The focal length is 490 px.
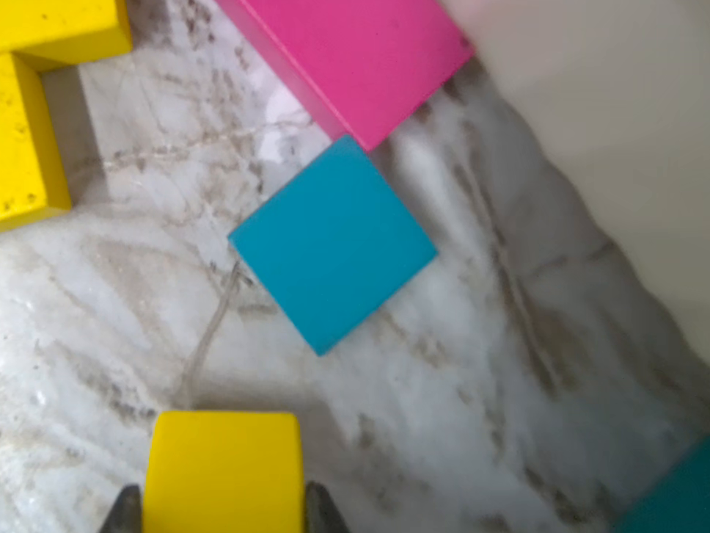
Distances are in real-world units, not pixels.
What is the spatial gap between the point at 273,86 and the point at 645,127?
6.5cm

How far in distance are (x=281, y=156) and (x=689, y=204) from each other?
6.8 centimetres

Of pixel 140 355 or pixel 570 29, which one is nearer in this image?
pixel 570 29

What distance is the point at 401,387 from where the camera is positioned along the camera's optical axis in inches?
4.58

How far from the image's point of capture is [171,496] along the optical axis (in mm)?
86

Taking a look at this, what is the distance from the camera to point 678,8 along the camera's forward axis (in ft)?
0.206

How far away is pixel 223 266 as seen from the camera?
10.5cm

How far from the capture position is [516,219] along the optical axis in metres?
0.121

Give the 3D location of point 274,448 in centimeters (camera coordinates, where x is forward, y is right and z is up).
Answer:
(9.3, -1.6, -3.1)

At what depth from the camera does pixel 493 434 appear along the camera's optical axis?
0.121m

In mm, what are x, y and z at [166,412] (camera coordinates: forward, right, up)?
(96, -38, -28)

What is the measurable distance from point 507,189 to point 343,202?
0.138ft

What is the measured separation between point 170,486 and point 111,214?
0.175ft

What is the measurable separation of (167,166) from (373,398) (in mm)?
66

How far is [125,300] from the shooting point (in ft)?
0.330

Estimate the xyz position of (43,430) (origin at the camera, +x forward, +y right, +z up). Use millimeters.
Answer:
(97, -68, -34)

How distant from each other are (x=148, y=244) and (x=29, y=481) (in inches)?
2.20

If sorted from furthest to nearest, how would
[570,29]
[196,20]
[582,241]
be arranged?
[582,241]
[196,20]
[570,29]

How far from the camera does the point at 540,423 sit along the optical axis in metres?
0.124

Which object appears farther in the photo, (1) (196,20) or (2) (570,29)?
(1) (196,20)

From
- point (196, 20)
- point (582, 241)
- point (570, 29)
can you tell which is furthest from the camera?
point (582, 241)

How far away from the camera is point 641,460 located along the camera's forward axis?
0.425 ft

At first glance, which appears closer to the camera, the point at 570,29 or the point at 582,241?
the point at 570,29
